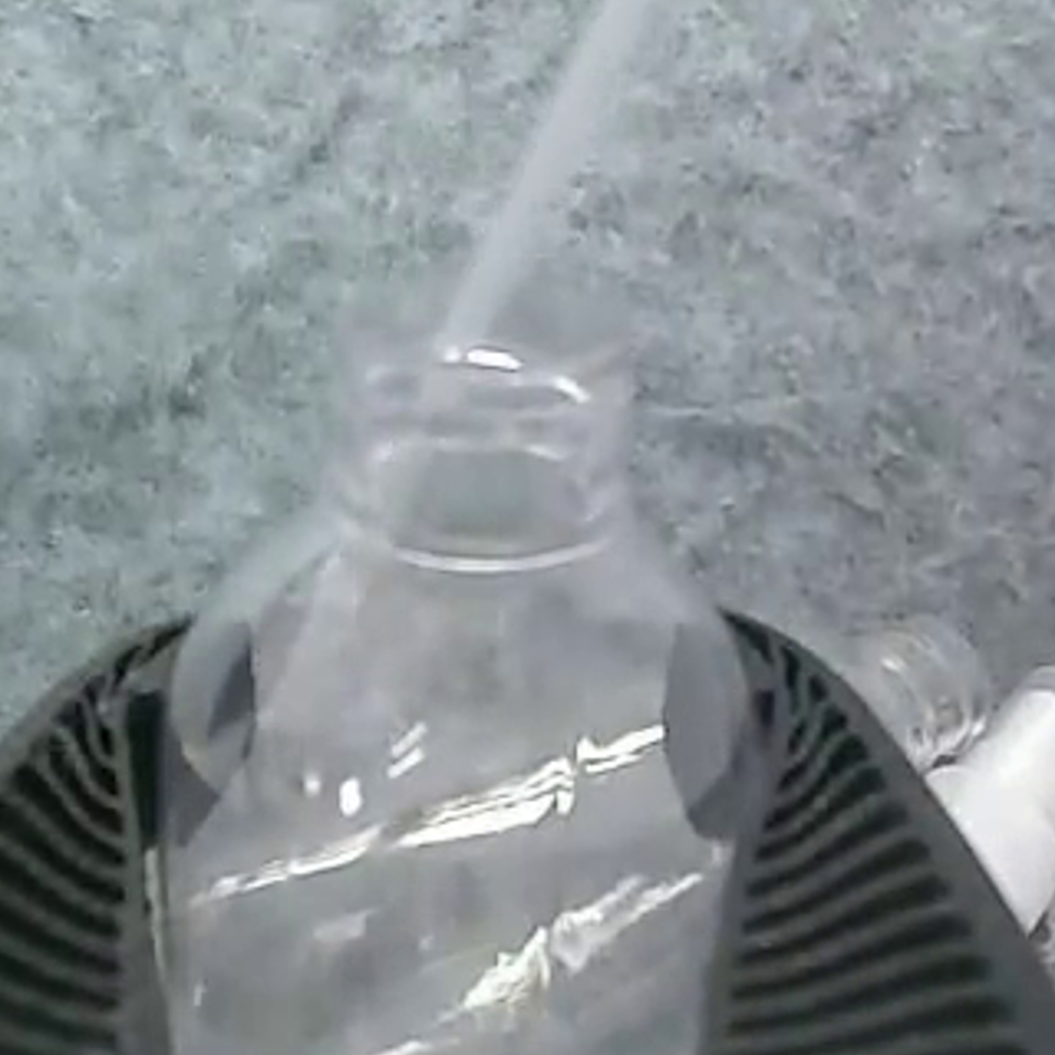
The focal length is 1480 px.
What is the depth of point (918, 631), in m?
0.223
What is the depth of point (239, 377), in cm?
21.7
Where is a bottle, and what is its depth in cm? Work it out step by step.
Position in the image: (466, 750)
Endpoints: (169, 746), (759, 746)
Apparent span = 759 - 169 = 590 px
Real span ≈ 4.7 cm
Distance = focal length × real span / apparent span = 1480 × 4.7 / 590 = 11.8 cm
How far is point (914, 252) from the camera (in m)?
0.256
